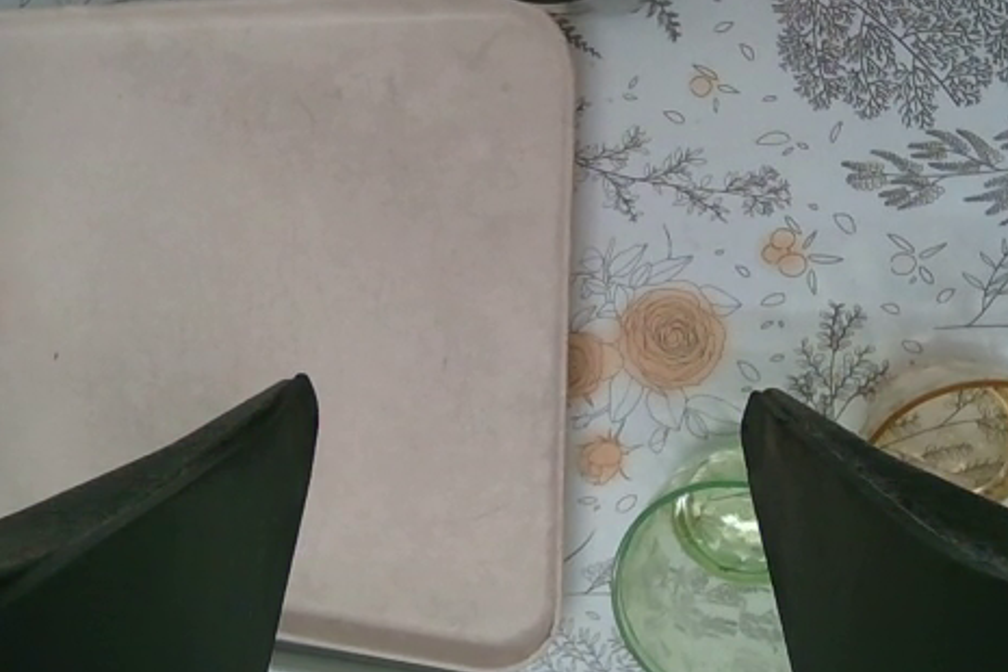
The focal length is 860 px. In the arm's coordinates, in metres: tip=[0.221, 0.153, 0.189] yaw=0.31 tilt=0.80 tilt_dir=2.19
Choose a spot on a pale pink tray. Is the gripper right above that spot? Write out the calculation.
Pale pink tray: at (213, 200)
Going straight down, the gripper lands at: (679, 297)
Gap right in the picture ≈ -0.198 m
Gap up in the picture ≈ 0.035 m
Picture right, in the arm's axes = (cos(yaw), sin(yaw)) = (cos(0.31), sin(0.31)) = (0.952, 0.305)
Picture up, in the arm's axes = (-sin(yaw), cos(yaw)) = (-0.305, 0.952)
Move = gap right * picture right + gap up * picture up = -0.198 * (0.952, 0.305) + 0.035 * (-0.305, 0.952) = (-0.199, -0.027) m
New position = tip + move = (0.221, 0.153) + (-0.199, -0.027) = (0.022, 0.126) m
Distance to move = sqrt((-0.199)^2 + (-0.027)^2) = 0.201 m
Lined up (within 0.02 m)? 0.201 >= 0.02, so no
